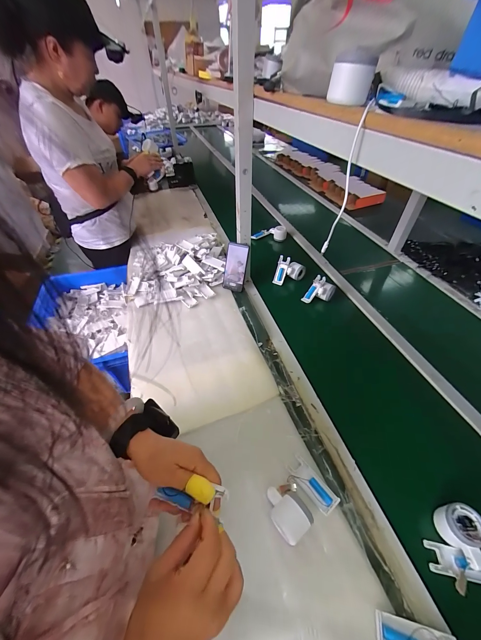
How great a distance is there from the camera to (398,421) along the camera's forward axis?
2.327 feet

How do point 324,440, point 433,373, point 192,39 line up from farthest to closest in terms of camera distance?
point 192,39 > point 433,373 > point 324,440

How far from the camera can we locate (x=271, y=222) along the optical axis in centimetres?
148.2

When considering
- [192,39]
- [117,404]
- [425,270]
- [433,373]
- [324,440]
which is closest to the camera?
[117,404]

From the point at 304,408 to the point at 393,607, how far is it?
0.326m

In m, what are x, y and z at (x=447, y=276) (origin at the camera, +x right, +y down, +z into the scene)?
(0.793, -0.167, 0.963)

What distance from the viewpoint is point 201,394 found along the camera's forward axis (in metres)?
0.632

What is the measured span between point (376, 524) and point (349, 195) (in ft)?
4.864

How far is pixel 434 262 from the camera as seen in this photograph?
3.342 ft

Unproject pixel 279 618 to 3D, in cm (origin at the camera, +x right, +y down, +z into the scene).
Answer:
(6.1, 46.3, 38.9)

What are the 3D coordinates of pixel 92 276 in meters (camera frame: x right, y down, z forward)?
(-0.648, -0.192, 1.098)

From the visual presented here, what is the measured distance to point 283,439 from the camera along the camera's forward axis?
1.799ft

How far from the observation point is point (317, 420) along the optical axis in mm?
584

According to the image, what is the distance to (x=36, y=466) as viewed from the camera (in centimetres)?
19.8

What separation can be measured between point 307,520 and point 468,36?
74.4 cm

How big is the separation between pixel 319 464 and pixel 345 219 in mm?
1146

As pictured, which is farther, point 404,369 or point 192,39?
point 192,39

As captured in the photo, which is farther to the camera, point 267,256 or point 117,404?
point 267,256

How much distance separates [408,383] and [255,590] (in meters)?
0.608

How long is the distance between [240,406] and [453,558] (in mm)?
440

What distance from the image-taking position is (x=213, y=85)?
2.614 ft

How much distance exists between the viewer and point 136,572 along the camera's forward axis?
35.3 centimetres

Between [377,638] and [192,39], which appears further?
[192,39]
